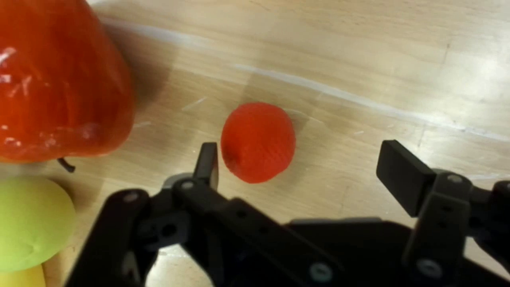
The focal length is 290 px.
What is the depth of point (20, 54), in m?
0.116
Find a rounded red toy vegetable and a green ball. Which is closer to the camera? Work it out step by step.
Rounded red toy vegetable: at (257, 134), depth ≈ 14.6 cm
Green ball: at (38, 213), depth ≈ 18.4 cm
Compare the depths: 14.6 < 18.4
Answer: rounded red toy vegetable
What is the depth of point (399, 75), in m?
0.168
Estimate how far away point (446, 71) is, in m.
0.164
